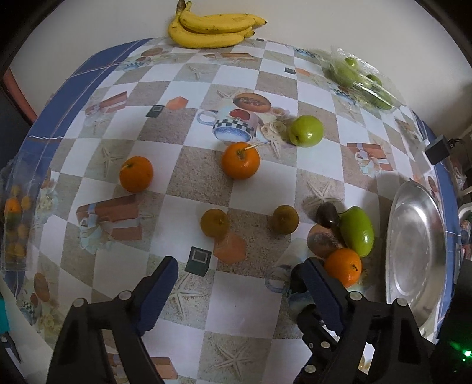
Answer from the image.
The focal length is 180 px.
(1) With the photo rotated by two full turns, is the small brownish-yellow round fruit at column 214, row 223 to the left or right of the green apple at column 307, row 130?
Solution: Left.
(2) Trimming the image upward from its lower edge, which of the green apple or the small brownish-yellow round fruit at column 214, row 223 is the last to be trimmed off?
Solution: The green apple.
(3) Which arrow key, left or right, moves a cursor on this image from the small brownish-yellow round fruit at column 214, row 223 toward the green apple?
Solution: Right.
(4) Could the gripper sweep through the whole left half of the photo and hit the green fruit at column 356, row 228?
Solution: No.
(5) Does hugging the right side of the frame give less or more clearance from the green fruit at column 356, row 228 than hugging the left side?
Solution: Less.
